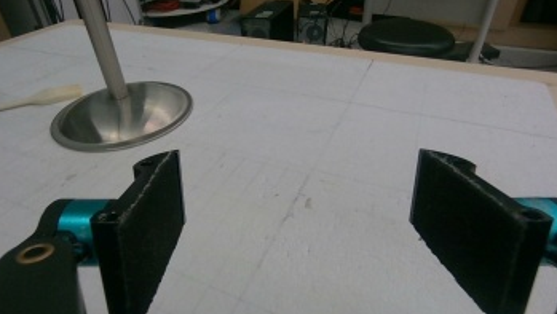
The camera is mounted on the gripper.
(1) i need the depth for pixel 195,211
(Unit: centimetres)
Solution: 25.0
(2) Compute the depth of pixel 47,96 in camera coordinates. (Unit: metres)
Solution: 0.406
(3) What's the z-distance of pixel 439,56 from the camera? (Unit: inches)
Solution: 44.9
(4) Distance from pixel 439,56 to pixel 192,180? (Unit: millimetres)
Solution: 1098
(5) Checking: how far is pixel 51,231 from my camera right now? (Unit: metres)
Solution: 0.070
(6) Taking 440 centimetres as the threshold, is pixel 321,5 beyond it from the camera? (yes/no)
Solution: No
